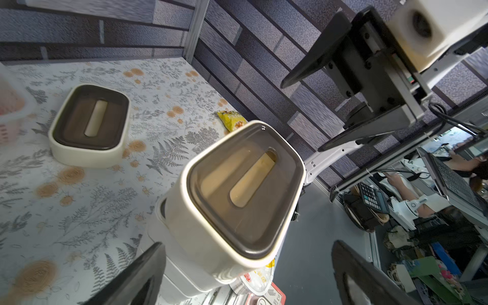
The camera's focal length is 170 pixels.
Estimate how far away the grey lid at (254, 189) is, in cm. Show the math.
Actual size ≈ 10.6 cm
Edge pixels: (215, 147), (285, 223)
Size in the image = sqrt((285 - 215)^2 + (223 - 147)^2) = 103 px
Depth = focal length * actual size / size in the image = 170 * 10.6 / 103 = 17.5 cm
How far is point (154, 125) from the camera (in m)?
0.544
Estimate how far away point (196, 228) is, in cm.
14.4
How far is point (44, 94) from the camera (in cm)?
42.6
